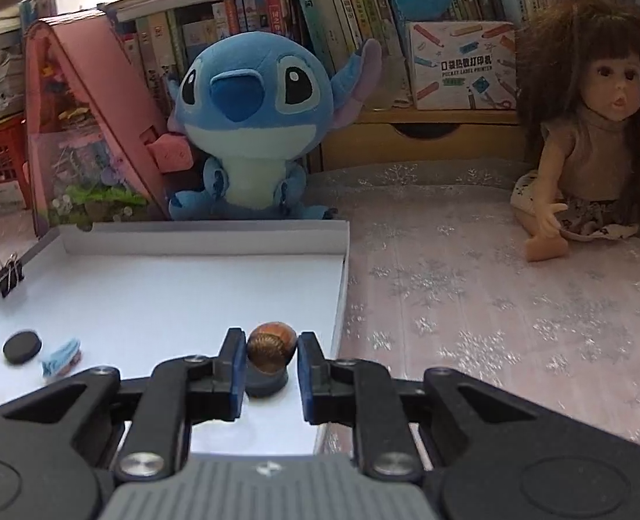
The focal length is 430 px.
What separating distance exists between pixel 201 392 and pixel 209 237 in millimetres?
295

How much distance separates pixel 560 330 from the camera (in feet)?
0.873

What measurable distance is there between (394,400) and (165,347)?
23.6cm

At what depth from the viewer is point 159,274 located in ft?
1.167

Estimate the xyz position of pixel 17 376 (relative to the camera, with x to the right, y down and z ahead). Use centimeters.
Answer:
(-21.7, 8.9, 25.1)

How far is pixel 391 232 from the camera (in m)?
0.392

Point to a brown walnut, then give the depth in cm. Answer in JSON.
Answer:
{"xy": [271, 343], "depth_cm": 12.6}

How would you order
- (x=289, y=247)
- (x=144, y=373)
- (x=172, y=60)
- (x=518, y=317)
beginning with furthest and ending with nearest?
(x=172, y=60), (x=289, y=247), (x=518, y=317), (x=144, y=373)

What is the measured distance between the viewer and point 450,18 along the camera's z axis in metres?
0.407

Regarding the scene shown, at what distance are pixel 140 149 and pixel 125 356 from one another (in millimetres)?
219

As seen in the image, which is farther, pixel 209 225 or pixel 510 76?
pixel 510 76

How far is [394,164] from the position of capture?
1.479ft

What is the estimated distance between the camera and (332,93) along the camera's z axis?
373 millimetres

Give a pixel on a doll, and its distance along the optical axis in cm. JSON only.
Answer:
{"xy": [594, 139], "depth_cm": 32.7}

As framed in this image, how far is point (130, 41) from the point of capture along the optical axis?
17.09 inches

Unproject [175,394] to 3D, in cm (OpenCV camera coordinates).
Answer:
(-2.7, 2.6, 7.8)

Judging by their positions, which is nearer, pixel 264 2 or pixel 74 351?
pixel 74 351

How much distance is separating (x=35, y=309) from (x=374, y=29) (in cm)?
46.3

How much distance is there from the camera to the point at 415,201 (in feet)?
1.420

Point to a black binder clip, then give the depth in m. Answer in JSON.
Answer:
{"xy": [8, 273], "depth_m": 0.314}
